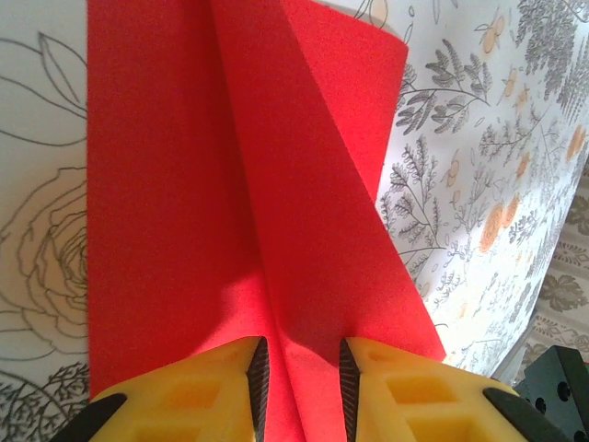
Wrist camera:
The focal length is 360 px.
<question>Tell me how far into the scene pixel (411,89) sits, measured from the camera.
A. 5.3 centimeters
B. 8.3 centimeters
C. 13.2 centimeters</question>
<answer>C.</answer>
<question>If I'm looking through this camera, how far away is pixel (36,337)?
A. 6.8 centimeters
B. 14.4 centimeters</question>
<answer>A.</answer>
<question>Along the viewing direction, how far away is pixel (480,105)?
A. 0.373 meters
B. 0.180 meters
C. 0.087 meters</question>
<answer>B.</answer>
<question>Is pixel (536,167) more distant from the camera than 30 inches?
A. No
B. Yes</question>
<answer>A.</answer>
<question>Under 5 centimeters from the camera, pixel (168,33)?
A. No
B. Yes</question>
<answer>A.</answer>
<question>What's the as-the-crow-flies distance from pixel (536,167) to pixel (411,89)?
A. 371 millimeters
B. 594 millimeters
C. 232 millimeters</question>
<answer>C.</answer>
